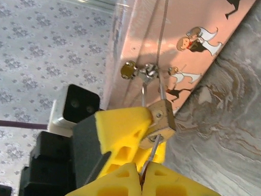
<question>depth check: pixel 43,20 vs pixel 248,162, which is farther</question>
<answer>Pixel 43,20</answer>
<question>How long would a straight line from pixel 43,20 to pixel 248,162 be (cm)?</question>
<answer>About 79.1 cm</answer>
<question>Give me the depth of pixel 27,162. Give it in cm.</question>
<answer>About 66.2 cm</answer>
<question>Depth of pixel 148,99 from the viewer (cm)?</question>
<answer>About 21.8 cm</answer>
